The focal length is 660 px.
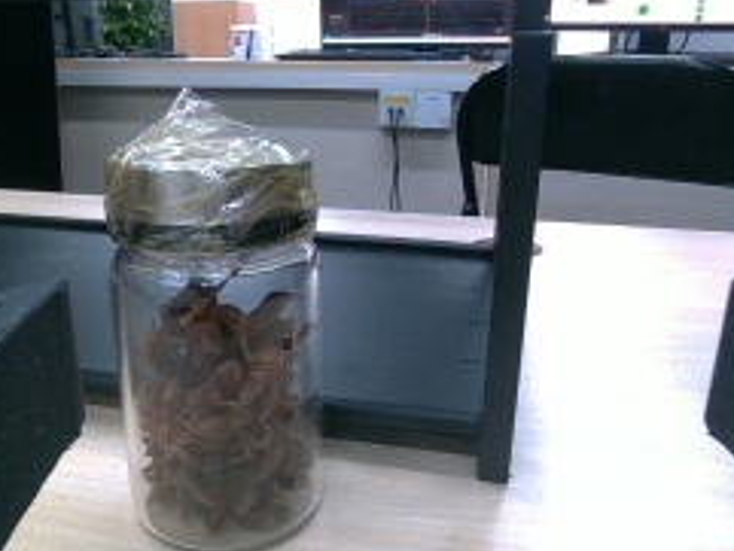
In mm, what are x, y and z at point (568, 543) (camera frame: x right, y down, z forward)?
(66, 89, 225)

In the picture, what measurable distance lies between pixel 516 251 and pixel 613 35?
6.798 feet

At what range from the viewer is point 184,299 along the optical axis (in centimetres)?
19.2

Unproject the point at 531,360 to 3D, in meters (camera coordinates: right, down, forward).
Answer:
(0.086, 0.045, 0.355)

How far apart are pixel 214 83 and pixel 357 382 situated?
1.694 metres

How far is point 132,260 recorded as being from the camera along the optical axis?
0.195 meters

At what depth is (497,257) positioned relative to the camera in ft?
0.739

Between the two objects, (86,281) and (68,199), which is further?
(68,199)

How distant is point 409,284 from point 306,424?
0.213 meters

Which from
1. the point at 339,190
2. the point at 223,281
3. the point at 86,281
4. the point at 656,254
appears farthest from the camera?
the point at 339,190

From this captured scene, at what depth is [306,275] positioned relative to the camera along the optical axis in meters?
0.211

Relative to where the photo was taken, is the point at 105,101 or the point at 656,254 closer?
the point at 656,254

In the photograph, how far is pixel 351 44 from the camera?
2.134 m

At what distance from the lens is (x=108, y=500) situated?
239mm

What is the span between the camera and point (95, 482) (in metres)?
0.248

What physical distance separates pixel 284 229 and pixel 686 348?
0.894 feet

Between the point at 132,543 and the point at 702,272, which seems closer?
the point at 132,543

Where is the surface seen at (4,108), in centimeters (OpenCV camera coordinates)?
(-87.0, -40.1, 153.3)

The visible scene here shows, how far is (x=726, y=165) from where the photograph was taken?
1061 millimetres

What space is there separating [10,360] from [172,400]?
132 millimetres

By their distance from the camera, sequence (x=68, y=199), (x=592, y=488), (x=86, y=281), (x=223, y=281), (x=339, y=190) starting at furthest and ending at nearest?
(x=339, y=190) > (x=68, y=199) > (x=86, y=281) > (x=592, y=488) > (x=223, y=281)

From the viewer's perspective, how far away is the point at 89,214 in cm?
61.3

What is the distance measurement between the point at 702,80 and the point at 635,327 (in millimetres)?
756
